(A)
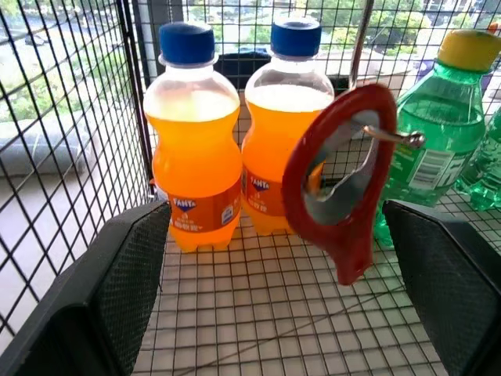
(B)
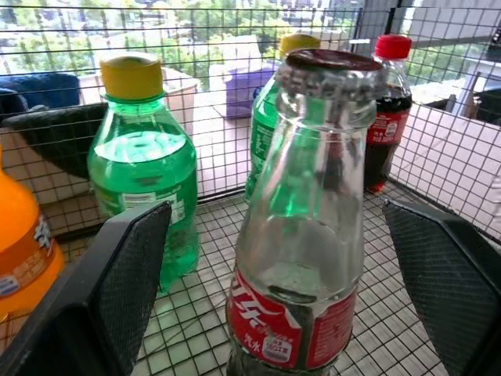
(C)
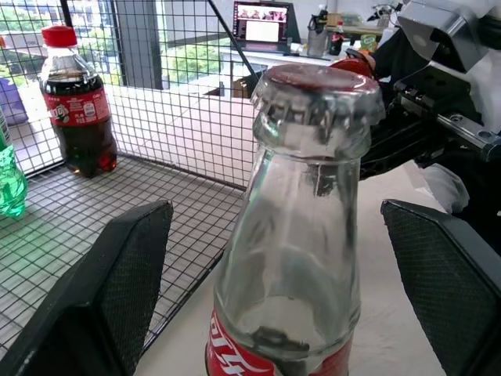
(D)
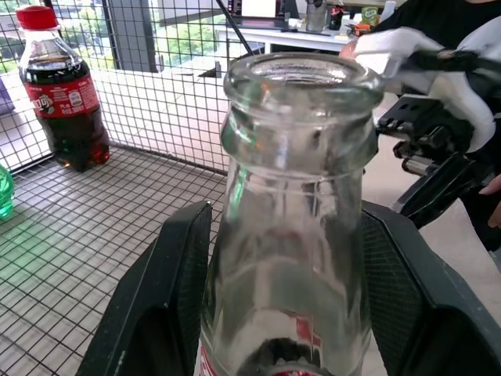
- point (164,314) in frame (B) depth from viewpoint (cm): 22.6
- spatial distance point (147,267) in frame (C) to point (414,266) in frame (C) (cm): 7.0
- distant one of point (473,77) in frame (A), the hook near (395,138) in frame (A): point (473,77) in frame (A)
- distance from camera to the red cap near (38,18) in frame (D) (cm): 26.9
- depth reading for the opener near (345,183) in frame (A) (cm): 13.2
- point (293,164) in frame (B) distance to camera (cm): 9.7
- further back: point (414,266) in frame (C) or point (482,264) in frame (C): point (414,266) in frame (C)
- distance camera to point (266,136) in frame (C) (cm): 8.8
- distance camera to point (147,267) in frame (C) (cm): 7.6
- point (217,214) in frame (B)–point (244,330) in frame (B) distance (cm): 20.0
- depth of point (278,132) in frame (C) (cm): 8.4
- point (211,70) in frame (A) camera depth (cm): 19.4
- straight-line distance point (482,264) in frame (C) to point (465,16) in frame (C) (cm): 14.7
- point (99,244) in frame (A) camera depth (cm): 6.8
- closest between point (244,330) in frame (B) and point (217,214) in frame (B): point (244,330) in frame (B)
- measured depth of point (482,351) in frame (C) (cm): 6.0
